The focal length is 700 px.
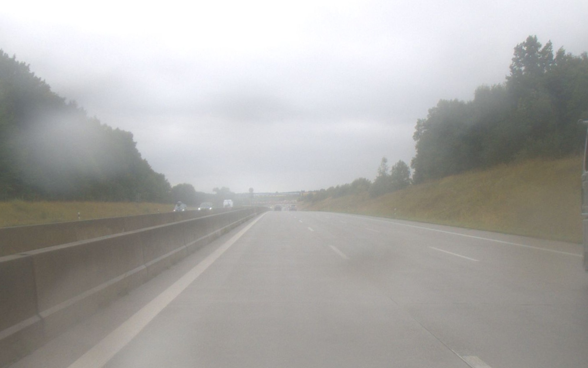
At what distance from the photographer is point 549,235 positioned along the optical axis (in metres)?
31.6

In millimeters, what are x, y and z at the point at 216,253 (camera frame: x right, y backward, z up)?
(-2237, -20273, -1911)

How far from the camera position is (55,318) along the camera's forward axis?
7.76 meters

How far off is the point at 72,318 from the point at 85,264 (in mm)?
1429

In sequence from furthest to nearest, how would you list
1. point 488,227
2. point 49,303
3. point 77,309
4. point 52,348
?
1. point 488,227
2. point 77,309
3. point 49,303
4. point 52,348

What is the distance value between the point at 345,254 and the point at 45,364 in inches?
553

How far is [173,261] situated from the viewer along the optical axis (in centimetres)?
1658

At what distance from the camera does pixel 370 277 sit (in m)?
14.5

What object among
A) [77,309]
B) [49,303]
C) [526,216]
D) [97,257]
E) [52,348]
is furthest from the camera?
[526,216]

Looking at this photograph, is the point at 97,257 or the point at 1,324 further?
the point at 97,257

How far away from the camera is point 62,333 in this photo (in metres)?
7.88

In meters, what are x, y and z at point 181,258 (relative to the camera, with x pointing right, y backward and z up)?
(-2.82, -17.64, -1.79)

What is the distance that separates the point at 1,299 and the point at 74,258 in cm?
222

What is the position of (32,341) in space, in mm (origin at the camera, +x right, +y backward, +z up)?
(-2618, -7009, -1500)

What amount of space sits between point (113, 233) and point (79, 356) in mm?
16984

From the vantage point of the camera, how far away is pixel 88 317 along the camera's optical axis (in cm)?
890

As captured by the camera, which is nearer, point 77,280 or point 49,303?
point 49,303

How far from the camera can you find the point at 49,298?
7.92 meters

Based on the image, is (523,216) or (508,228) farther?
(523,216)

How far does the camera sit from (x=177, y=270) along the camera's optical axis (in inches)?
583

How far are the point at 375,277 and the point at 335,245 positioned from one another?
387 inches

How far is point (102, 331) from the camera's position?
8.19 metres

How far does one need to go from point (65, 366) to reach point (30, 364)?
449 millimetres
